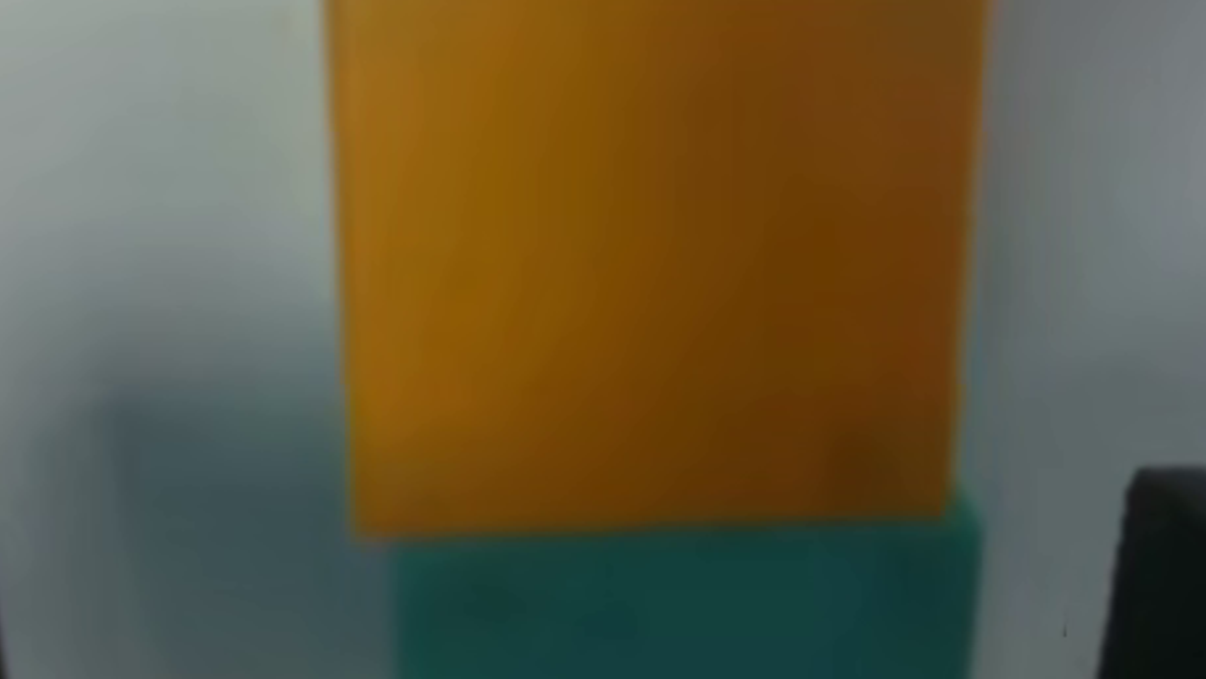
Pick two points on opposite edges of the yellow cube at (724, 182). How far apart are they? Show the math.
Physical size ≈ 4.0 cm
Opposite edges: (338, 198), (969, 173)
Size in pixels = √((969 − 338)² + (198 − 173)²) = 631 px
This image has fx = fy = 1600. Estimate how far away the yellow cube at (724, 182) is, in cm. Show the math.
Depth = focal length × physical size ÷ size in pixels = 1600 × 4.0 ÷ 631 = 10.1 cm
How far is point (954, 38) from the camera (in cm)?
9.9
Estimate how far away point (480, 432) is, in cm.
10.5
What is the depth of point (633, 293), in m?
0.102
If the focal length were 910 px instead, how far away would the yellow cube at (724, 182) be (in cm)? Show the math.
Depth = focal length × physical size ÷ size in pixels = 910 × 4.0 ÷ 631 = 5.8 cm
